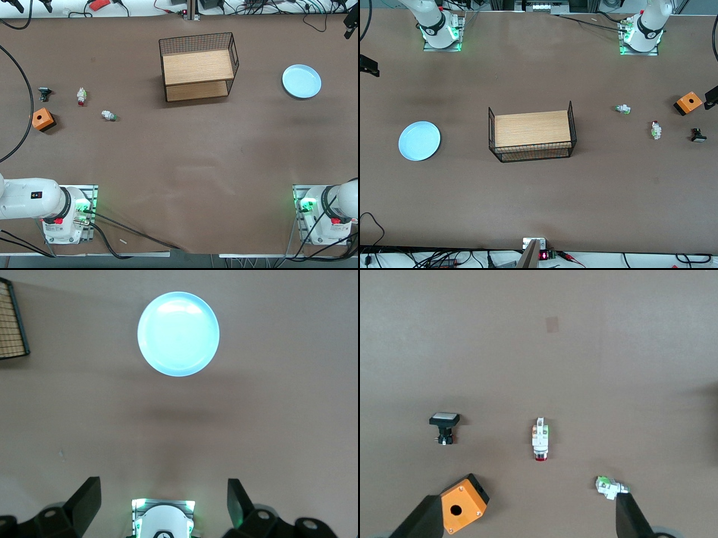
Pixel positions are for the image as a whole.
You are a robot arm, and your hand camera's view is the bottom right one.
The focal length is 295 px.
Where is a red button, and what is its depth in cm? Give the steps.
Pixel: (540, 439)
Opposite edges: (540, 417), (540, 460)
Size in the image = 460 - 417 = 43 px
Actual size ~ 8.3 cm
Depth = focal length * actual size / size in the image = 295 * 8.3 / 43 = 56.9 cm
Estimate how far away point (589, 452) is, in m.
0.599
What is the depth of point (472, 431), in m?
0.597
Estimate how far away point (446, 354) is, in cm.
58.0
